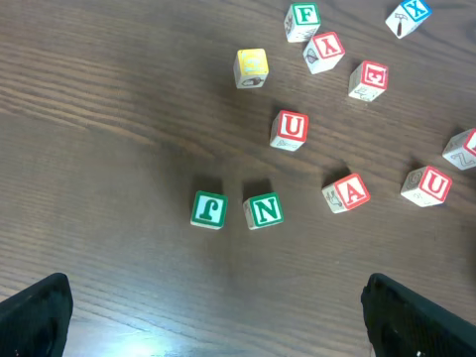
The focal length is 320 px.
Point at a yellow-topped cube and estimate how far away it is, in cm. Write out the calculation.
Location: (250, 67)
Endpoints: (251, 49), (251, 87)
Size in pixels = 87 − 49 = 38 px
Real size ≈ 4.1 cm
Distance from the camera = focal length × real size ÷ size in pixels = 320 × 4.1 ÷ 38 = 34.5 cm
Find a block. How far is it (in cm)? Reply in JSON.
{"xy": [468, 150], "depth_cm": 34.5}
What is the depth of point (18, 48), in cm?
35.8
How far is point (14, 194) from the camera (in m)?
0.320
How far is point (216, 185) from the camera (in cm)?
34.2
